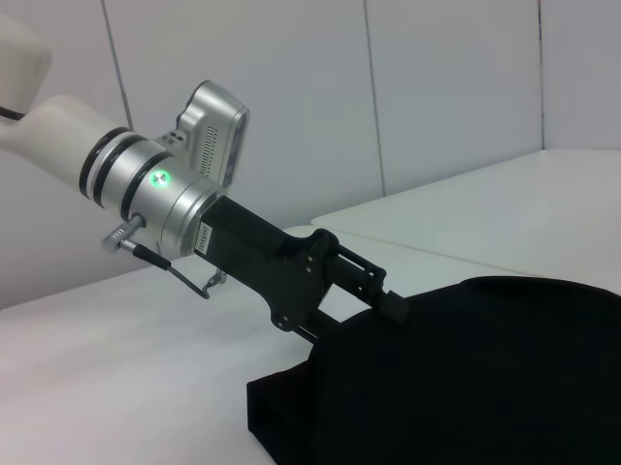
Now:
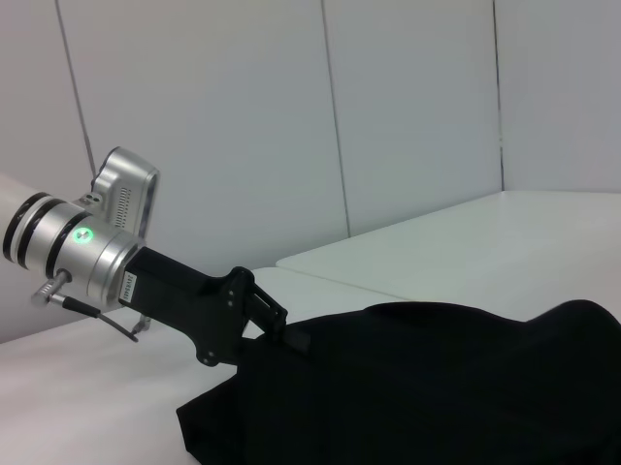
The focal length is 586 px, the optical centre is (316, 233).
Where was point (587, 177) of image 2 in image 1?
out of view
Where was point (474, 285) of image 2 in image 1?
[516, 241]
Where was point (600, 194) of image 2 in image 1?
out of view
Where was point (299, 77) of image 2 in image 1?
[336, 29]
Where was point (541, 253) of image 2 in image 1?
[585, 210]
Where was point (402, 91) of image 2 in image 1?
[441, 45]
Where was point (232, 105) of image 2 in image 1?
[268, 59]
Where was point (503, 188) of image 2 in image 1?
[543, 147]
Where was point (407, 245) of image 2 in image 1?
[443, 203]
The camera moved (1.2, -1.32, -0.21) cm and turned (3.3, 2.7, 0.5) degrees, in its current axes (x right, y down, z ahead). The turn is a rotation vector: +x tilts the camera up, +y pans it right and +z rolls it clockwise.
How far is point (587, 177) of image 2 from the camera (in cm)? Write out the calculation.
Match in image 1: out of view, so can't triangulate
Depth by eye ≈ 105.1 cm
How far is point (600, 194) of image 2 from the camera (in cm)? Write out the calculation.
Match in image 1: out of view, so can't triangulate
Depth by eye ≈ 105.2 cm
